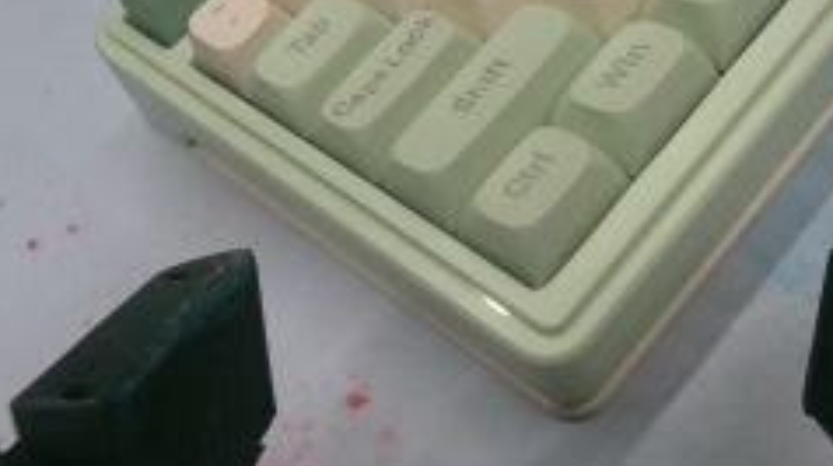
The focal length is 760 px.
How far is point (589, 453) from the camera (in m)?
0.124
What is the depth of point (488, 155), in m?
0.121
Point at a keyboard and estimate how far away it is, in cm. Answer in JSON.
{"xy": [523, 106], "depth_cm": 12.2}
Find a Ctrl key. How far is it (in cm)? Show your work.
Position in the image: (554, 187)
Opposite edges: (495, 261), (586, 146)
Apparent span = sqrt((586 - 495)^2 + (261 - 146)^2) = 147 px
True span: about 2.2 cm
Depth = focal length * true span / apparent span = 760 * 2.2 / 147 = 11.4 cm
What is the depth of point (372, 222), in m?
0.129
